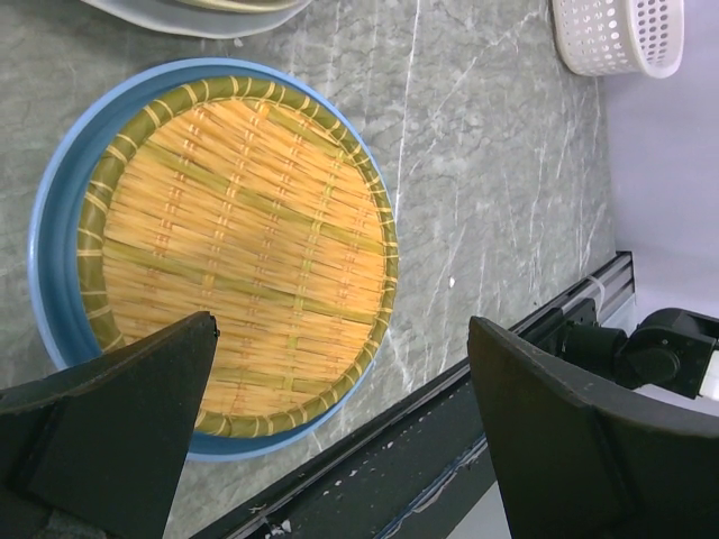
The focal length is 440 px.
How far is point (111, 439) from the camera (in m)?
0.089
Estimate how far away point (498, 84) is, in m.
0.427
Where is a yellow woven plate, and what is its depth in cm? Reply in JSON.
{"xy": [236, 204], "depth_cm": 22.1}
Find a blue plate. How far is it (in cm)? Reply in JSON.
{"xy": [65, 331], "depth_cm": 16.5}
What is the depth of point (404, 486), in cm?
34.3
